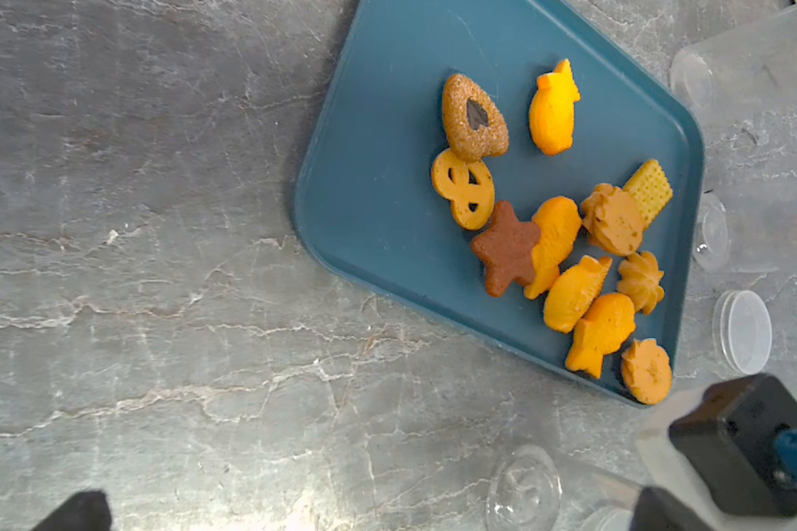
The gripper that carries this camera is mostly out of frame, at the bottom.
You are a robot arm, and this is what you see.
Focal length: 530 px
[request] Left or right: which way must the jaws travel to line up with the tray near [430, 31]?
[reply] right
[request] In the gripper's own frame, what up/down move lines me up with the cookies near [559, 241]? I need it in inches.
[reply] down: 2.6 in
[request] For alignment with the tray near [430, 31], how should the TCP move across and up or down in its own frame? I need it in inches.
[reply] right: 1.7 in, up: 1.7 in
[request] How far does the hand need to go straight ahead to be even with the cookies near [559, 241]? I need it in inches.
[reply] 8.7 in
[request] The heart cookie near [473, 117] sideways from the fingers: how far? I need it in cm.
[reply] right: 6.8 cm
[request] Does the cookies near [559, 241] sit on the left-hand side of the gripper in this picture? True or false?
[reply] false
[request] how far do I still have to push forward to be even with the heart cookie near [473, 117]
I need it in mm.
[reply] 237 mm
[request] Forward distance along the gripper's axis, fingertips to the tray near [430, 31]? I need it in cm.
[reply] 26.2 cm
